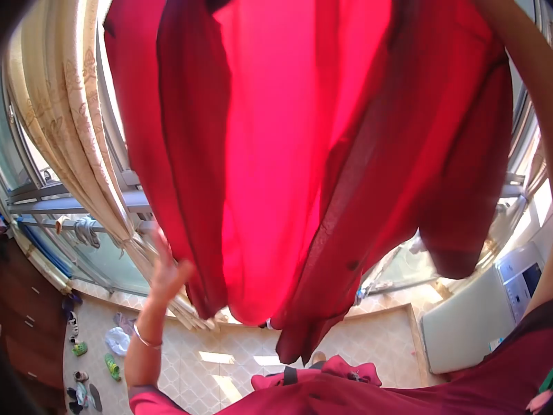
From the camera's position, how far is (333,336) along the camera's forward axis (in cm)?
119.0

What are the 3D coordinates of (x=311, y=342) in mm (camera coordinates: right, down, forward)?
(59, 245, 325)

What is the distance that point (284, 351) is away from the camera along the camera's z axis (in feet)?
1.12

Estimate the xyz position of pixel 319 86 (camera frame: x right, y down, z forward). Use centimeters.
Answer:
(3.3, -9.6, 14.7)

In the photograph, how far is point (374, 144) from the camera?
0.15 meters

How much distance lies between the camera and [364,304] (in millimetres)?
1237

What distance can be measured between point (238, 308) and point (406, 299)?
137.4 cm

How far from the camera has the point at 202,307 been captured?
383 millimetres

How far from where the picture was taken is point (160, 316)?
276 millimetres

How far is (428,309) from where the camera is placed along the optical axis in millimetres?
1156

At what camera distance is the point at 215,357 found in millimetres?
1087

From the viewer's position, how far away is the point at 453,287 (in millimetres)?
1017

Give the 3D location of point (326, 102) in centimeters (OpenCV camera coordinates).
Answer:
(4.0, -8.4, 15.3)
